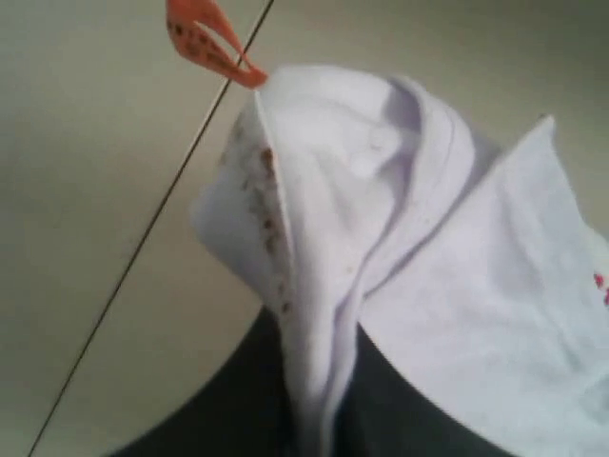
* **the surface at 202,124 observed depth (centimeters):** 38.6
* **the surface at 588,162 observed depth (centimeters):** 35.2
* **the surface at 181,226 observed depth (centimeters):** 34.9
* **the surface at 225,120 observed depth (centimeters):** 38.8
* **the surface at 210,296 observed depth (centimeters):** 32.6
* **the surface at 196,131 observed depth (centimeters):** 38.3
